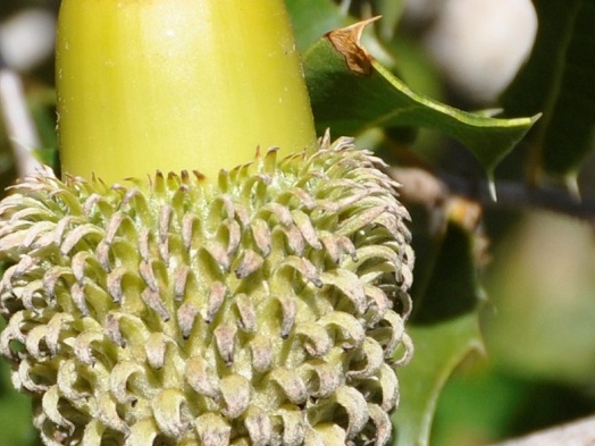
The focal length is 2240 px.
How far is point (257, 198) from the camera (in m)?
0.15
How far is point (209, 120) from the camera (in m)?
0.15
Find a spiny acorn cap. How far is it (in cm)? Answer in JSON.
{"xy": [209, 312], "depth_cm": 15.0}
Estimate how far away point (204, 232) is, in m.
0.15
